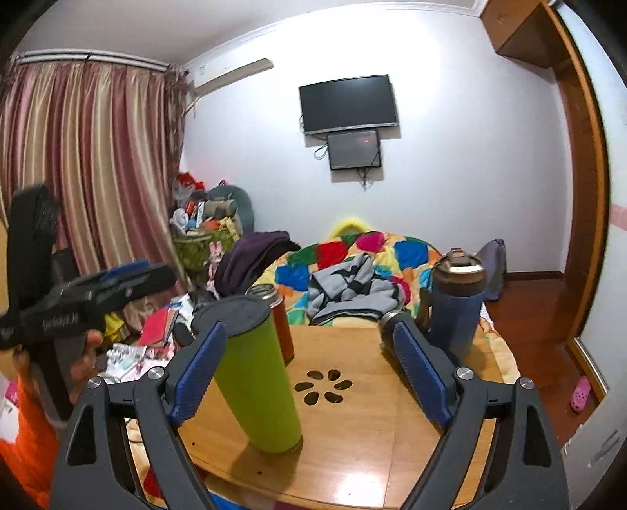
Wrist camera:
Question: At what distance from the camera does the green cup at (259, 381) appear in meters?
Answer: Around 0.17 metres.

Question: Find the depth of the quilted bed at (350, 252). (Unit: meters)
Answer: Around 0.98 metres.

Question: I want to know how far pixel (318, 190) is from the green cup at (259, 381). (Unit: meters)
Answer: Around 1.94 metres.

Question: Which one is deeper in the image, pixel (239, 71) or the blue jug at (457, 306)?
Answer: Pixel (239, 71).

